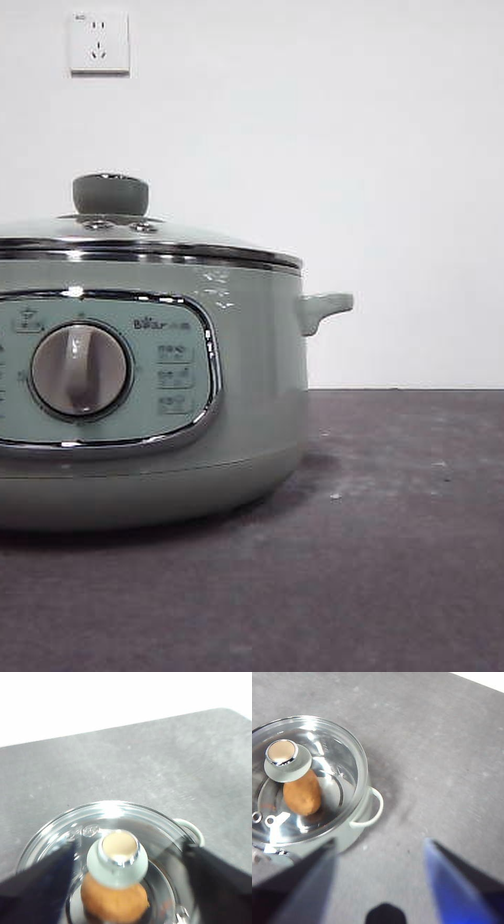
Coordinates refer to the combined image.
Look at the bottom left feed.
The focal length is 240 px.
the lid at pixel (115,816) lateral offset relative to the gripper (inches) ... 0.8 to the left
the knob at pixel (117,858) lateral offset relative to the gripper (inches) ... 0.5 to the left
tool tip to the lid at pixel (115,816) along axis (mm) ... 222
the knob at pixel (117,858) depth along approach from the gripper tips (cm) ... 9.7
